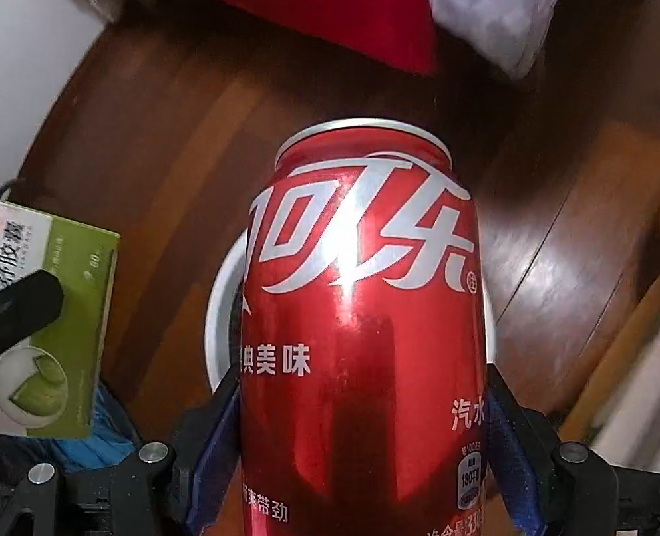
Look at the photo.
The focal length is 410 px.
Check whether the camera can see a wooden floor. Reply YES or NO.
YES.
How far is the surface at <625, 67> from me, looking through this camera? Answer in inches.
19.2
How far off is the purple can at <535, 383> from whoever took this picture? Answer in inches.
Not in view.
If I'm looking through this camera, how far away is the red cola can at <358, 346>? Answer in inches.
3.3
